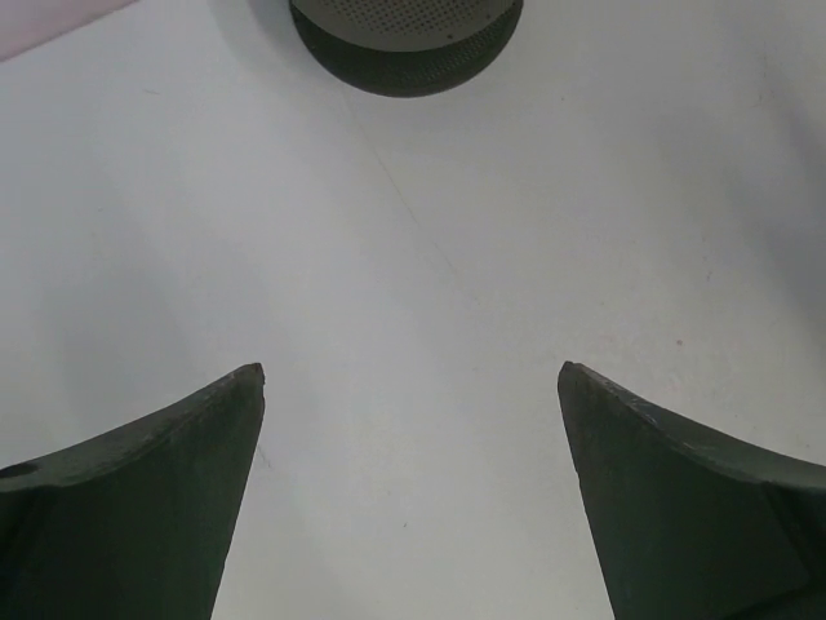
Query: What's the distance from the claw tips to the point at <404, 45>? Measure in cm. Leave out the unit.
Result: 28.8
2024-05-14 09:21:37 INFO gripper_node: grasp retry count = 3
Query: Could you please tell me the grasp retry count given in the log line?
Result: The grasp retry count is 3.
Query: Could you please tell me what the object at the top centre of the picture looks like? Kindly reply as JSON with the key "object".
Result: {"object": "a dark, rounded object with a perforated, mesh-like surface, partly cut off by the top edge"}
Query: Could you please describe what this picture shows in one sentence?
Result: A pale, slightly marked surface is seen from above, with two dark gripper fingers at the lower corners, a dark rounded mesh-textured object at the top, and a pinkish area in the upper left corner.
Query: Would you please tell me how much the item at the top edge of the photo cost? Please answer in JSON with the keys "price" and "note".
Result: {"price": null, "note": "The price can't be told from the photo."}
